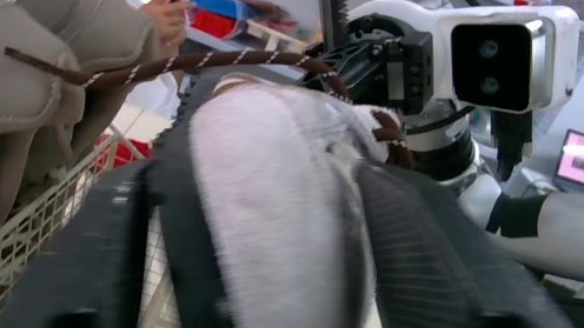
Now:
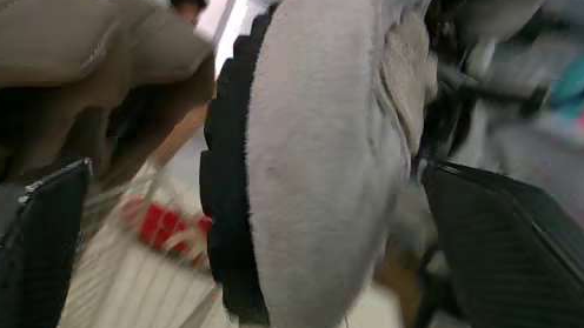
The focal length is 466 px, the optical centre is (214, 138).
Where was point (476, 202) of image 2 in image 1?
on the gripper
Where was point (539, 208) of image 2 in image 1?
on the gripper
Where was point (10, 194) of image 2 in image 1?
on the gripper
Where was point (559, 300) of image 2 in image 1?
on the gripper
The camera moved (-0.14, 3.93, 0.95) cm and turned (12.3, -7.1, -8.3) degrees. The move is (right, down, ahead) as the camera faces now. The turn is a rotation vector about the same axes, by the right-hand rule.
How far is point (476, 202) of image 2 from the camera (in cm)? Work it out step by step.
Match in image 1: it moves with the camera, so can't triangulate
Depth: about 8.1 cm
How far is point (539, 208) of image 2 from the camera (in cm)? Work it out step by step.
Match in image 1: it moves with the camera, so can't triangulate
Depth: about 7.1 cm
